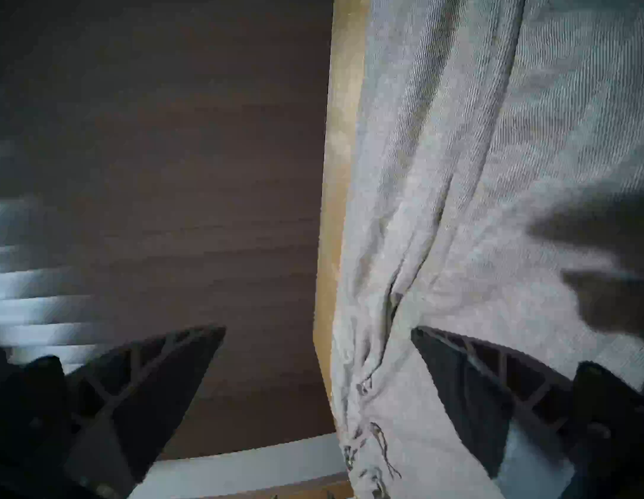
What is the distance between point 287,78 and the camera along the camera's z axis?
860mm

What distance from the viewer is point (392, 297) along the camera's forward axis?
0.927 feet

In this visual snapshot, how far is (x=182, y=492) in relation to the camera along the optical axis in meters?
1.186

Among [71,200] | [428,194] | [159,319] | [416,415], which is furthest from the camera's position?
[159,319]

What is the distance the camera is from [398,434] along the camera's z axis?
33.0 cm

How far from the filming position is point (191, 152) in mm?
945

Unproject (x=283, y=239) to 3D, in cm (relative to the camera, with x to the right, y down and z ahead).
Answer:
(-17.5, -4.4, 129.8)

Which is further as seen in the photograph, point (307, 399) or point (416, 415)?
point (307, 399)

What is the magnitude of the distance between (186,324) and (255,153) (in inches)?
42.01

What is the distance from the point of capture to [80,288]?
1.212 meters

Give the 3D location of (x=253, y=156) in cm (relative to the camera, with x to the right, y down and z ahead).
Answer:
(-24.5, -33.3, 100.9)

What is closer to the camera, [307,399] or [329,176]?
[329,176]

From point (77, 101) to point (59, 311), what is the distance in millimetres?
1125

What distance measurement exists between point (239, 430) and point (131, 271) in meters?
1.402

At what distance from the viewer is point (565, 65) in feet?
0.314

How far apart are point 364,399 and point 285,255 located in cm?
101.1

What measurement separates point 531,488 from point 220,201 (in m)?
1.162

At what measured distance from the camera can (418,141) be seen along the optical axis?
22.4 cm

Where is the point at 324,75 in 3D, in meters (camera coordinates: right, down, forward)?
(0.009, -0.557, 0.878)

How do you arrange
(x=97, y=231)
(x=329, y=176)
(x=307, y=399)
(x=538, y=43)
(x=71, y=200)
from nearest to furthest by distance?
(x=538, y=43) < (x=329, y=176) < (x=71, y=200) < (x=97, y=231) < (x=307, y=399)

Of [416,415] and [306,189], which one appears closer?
[416,415]

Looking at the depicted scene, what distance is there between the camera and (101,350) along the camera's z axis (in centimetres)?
154.6

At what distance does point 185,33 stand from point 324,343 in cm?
94.3
